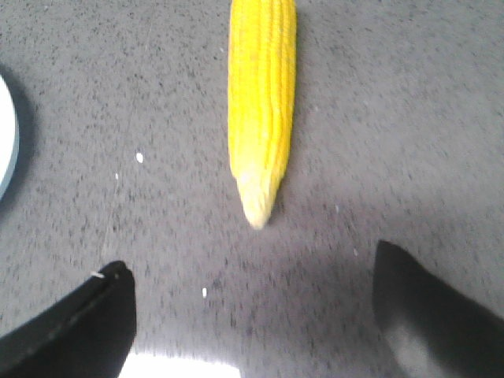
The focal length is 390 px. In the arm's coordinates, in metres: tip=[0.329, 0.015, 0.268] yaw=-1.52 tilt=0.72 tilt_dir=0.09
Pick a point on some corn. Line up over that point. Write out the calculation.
Corn: at (263, 24)
Spot straight below the gripper: (266, 309)
Gap right in the picture ≈ 0.004 m
Gap up in the picture ≈ 0.190 m
Picture right, in the arm's axes = (cos(yaw), sin(yaw)) = (cos(-1.52), sin(-1.52)) = (0.051, -0.999)
Picture up, in the arm's axes = (-sin(yaw), cos(yaw)) = (0.999, 0.051)
Move = gap right × picture right + gap up × picture up = 0.004 × (0.051, -0.999) + 0.190 × (0.999, 0.051) = (0.190, 0.006) m
New position = tip + move = (0.329, 0.015) + (0.190, 0.006) = (0.519, 0.021) m
Distance to move = √(0.190² + 0.006²) = 0.190 m
Lined up already (within 0.02 m)? 0.190 ≥ 0.02, so no
